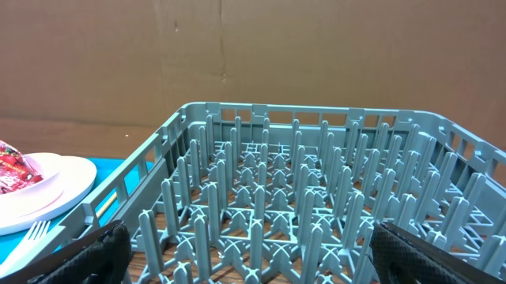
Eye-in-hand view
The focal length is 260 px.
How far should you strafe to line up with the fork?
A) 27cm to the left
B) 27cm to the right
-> A)
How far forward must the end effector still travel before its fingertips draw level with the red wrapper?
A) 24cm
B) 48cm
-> A)
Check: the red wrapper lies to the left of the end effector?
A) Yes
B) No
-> A)
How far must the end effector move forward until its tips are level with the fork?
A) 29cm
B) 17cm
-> B)
